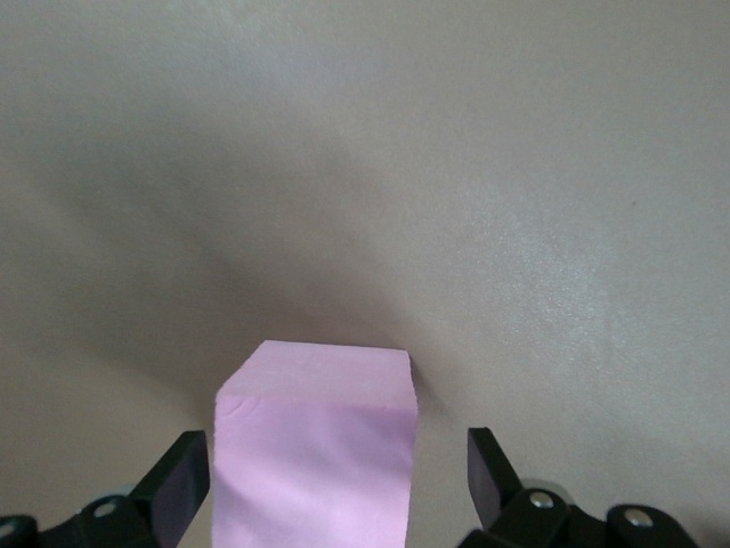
1. Is the pink block within a radius of 1 inch around the gripper fingertips? (yes/no)
No.
